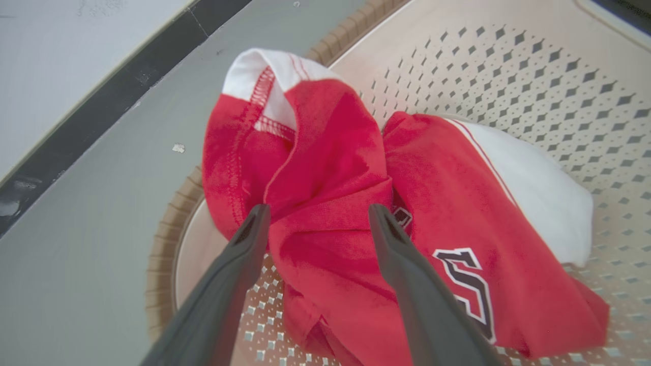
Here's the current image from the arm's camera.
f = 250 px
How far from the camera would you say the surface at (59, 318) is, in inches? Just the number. 10.7
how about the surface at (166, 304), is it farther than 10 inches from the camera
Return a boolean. False
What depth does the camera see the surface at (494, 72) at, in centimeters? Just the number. 17.7
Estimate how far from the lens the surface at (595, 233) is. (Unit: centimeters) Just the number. 16.2
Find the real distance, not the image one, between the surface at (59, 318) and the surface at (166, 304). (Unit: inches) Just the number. 11.8
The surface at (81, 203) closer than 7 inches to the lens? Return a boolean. False
